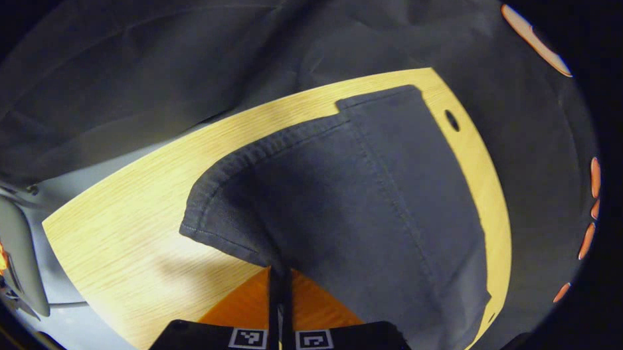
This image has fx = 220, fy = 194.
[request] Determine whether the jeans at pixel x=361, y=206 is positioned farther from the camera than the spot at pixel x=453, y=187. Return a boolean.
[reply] false
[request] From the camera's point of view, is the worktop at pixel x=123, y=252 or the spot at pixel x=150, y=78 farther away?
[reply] the spot at pixel x=150, y=78
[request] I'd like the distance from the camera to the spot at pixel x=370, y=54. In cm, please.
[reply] about 56.7 centimetres
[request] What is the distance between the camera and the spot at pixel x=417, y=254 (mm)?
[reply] about 216 millimetres
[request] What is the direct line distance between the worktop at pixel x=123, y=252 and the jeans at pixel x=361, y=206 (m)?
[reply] about 0.213 metres
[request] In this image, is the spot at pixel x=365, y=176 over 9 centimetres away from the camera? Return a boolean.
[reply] true
